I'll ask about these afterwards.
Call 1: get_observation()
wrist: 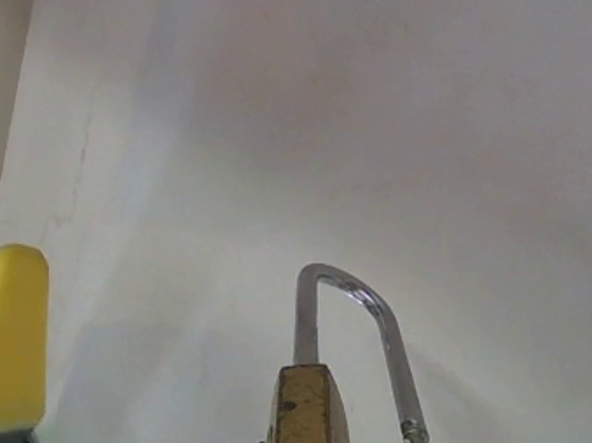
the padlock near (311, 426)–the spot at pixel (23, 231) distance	497 mm
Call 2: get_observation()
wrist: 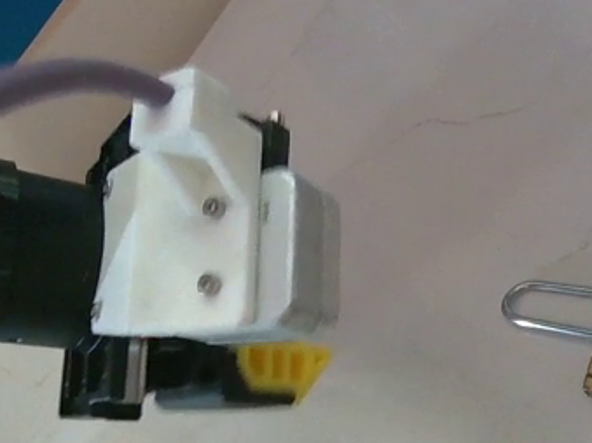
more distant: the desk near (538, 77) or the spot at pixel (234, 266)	the desk near (538, 77)
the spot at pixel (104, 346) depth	219 mm
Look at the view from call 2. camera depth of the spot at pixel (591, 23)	386 mm
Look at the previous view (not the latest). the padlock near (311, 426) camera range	89 mm
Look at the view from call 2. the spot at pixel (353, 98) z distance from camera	505 mm
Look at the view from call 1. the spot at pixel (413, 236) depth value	202 mm
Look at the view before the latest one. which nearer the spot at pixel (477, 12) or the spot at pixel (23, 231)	the spot at pixel (477, 12)
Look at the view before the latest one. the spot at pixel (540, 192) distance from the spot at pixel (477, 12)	57 mm
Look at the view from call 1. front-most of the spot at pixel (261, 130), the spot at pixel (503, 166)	the spot at pixel (503, 166)
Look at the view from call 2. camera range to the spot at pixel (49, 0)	732 mm
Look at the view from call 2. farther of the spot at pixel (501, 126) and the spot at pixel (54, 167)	the spot at pixel (54, 167)
